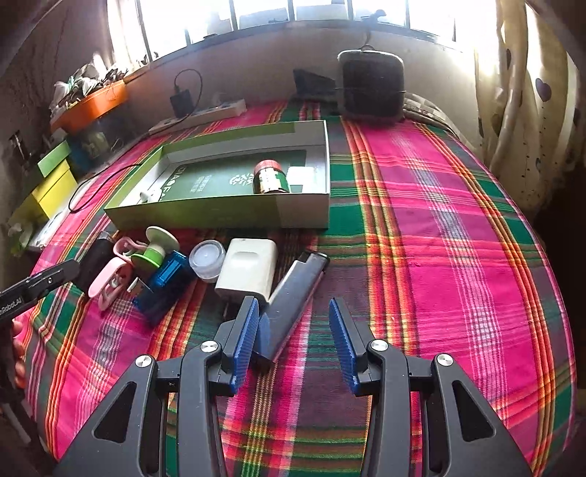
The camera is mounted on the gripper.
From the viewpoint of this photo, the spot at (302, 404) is 98 mm away.
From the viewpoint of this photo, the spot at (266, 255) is 141 mm away.
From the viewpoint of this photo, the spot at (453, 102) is 379 mm away.
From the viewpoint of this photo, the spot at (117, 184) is 308 mm away.
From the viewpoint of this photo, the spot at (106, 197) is 285 mm away.
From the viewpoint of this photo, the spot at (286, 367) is 113 mm away.
